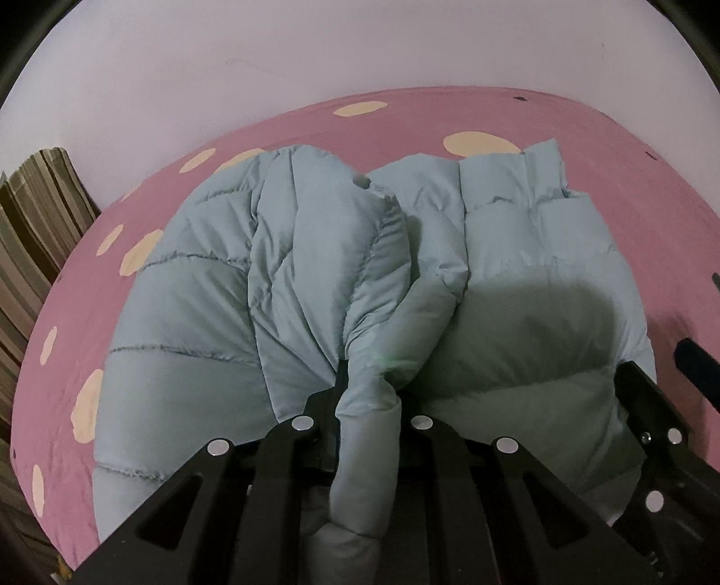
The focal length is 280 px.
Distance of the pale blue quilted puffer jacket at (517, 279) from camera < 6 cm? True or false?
false
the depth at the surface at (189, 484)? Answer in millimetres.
51 mm
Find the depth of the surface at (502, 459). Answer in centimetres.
6.1 cm
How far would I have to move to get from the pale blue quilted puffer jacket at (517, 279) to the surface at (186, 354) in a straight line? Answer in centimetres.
16.1 cm
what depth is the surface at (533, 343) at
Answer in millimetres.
107 mm
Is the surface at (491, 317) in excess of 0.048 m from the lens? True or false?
true
